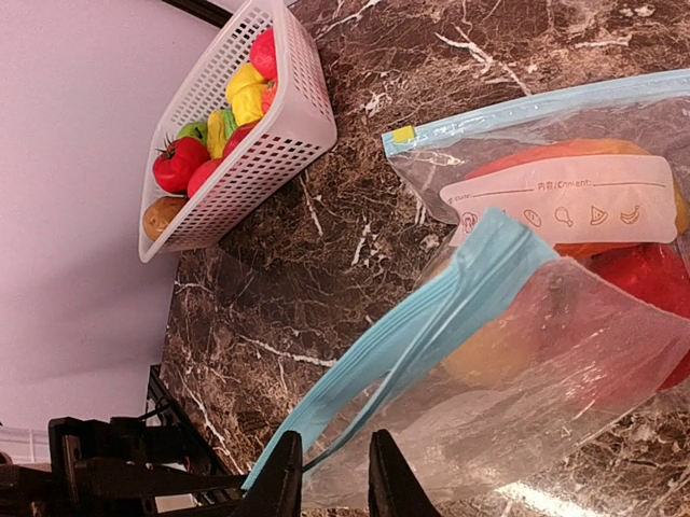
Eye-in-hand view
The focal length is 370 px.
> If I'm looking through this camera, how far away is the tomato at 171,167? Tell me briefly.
The camera is separated from the tomato at 171,167 by 43.1cm.
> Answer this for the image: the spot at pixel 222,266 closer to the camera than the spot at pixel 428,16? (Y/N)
N
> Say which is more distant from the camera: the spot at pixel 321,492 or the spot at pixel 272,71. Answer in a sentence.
Ranking the spot at pixel 321,492 and the spot at pixel 272,71 by depth, the farther comes out as the spot at pixel 272,71.
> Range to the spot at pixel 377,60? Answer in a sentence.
Relative to the camera, the spot at pixel 377,60 sits at a depth of 34.9cm.
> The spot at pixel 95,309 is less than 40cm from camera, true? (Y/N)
N
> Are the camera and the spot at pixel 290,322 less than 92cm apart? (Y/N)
Y
